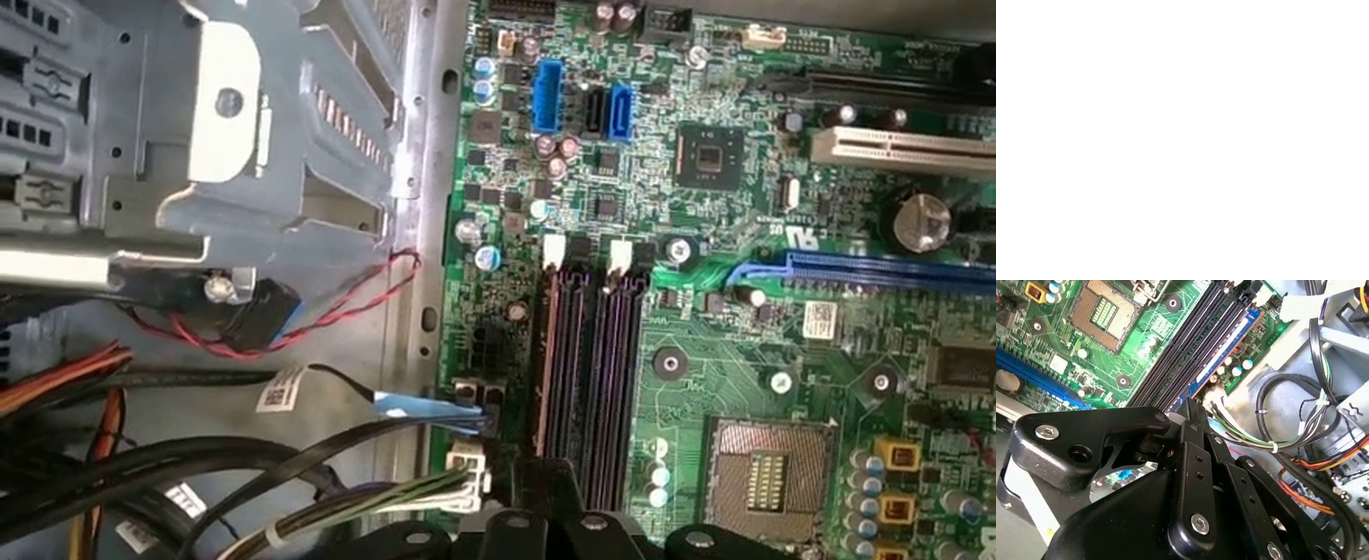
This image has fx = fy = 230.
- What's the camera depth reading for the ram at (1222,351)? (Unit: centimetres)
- 15.9 cm
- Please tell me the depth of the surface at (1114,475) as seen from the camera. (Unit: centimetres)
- 25.6 cm
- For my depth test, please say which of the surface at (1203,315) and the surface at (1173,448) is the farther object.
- the surface at (1203,315)
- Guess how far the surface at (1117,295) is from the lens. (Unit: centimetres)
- 16.5 cm
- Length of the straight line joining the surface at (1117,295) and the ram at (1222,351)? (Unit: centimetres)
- 8.6 cm
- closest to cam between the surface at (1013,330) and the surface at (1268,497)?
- the surface at (1268,497)
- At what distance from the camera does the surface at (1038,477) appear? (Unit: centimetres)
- 6.5 cm
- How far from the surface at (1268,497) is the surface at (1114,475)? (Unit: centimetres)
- 19.4 cm
